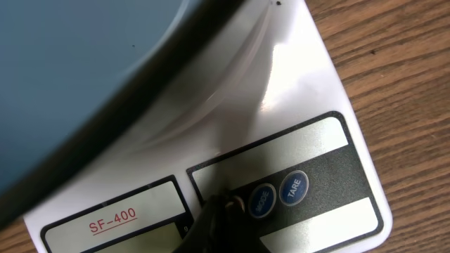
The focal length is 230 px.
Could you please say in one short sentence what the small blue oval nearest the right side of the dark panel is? It is the TARE button.
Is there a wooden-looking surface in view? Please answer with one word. Yes
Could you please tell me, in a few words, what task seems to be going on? Operating a digital scale
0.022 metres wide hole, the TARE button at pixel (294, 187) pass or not Yes
